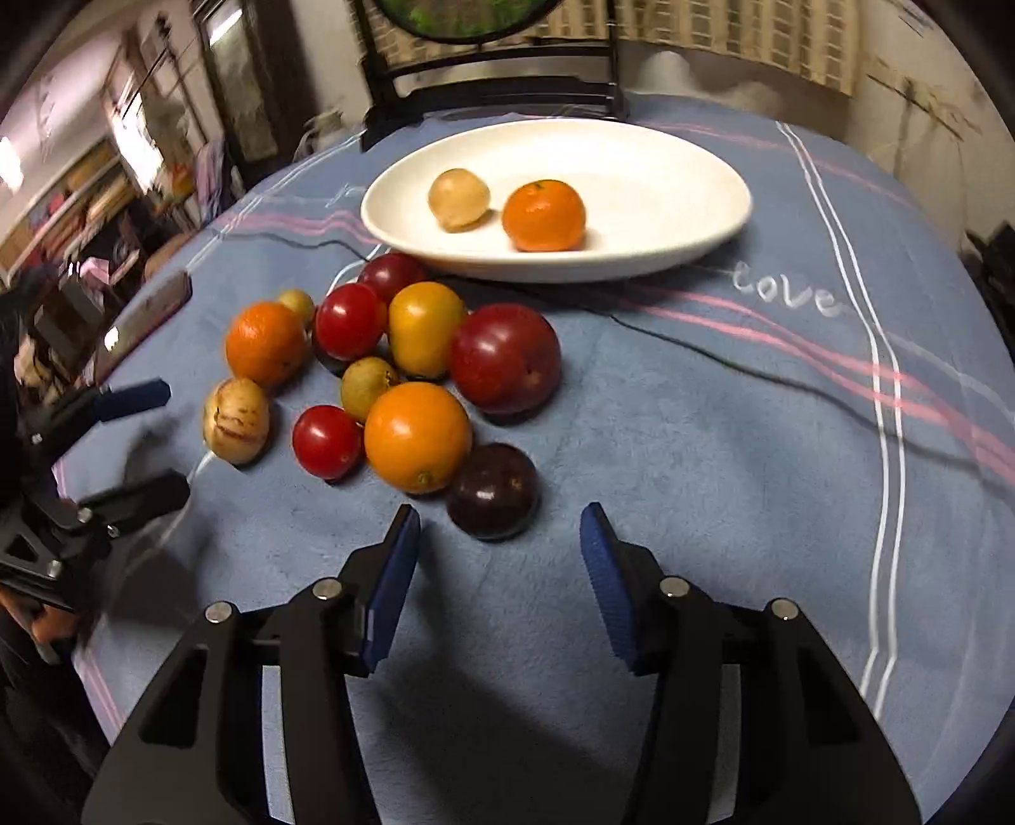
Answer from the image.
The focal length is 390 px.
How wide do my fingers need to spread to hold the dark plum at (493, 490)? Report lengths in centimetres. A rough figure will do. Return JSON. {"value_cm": 3}
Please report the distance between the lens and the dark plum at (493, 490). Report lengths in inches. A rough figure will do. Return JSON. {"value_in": 4}
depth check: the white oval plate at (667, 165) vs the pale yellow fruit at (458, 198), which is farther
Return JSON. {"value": "white oval plate"}
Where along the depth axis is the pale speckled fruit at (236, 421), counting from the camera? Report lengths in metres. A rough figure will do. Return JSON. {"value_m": 0.14}
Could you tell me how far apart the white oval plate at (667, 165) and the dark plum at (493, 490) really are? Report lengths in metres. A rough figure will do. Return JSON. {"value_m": 0.28}
